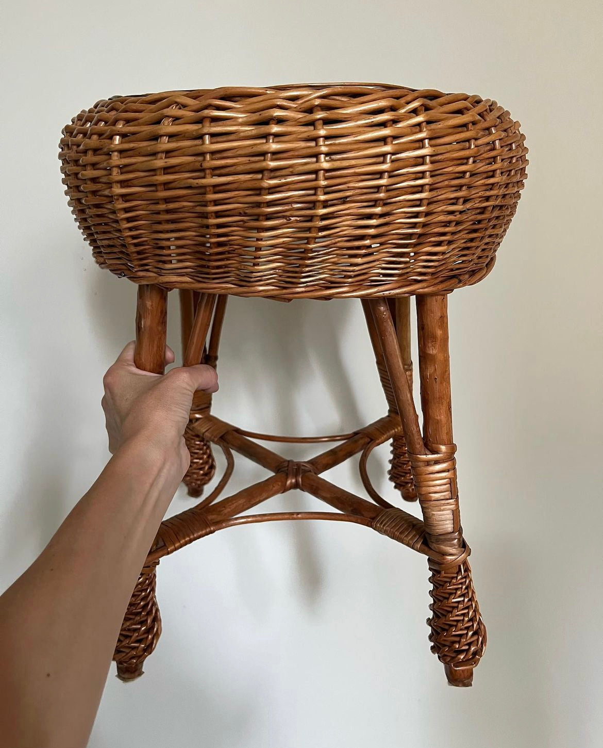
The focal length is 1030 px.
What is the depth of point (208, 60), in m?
1.116
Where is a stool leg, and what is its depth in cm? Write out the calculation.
Position in the image: (143, 594)
Endpoints: (134, 678), (154, 286)
Size in pixels = sqrt((154 - 134)^2 + (678 - 286)^2) = 393 px
Real size ≈ 32.0 cm
Depth = focal length * real size / size in pixels = 1030 * 32.0 / 393 = 83.9 cm
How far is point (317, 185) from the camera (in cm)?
65.1
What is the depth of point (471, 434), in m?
1.197
